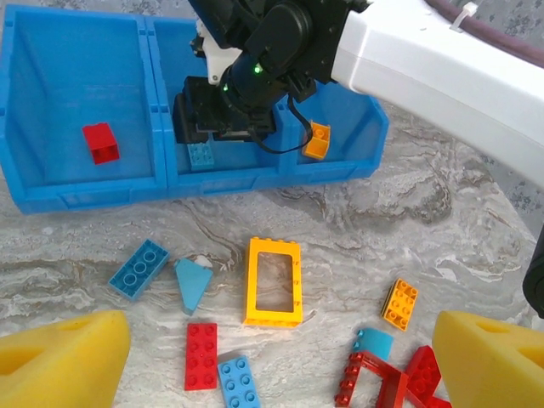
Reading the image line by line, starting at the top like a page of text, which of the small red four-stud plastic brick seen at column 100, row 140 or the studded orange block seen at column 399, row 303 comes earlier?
The small red four-stud plastic brick
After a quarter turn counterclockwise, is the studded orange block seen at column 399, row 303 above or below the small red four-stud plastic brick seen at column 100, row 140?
Above
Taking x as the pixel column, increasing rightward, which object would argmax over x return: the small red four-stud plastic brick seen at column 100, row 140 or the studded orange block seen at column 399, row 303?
The studded orange block
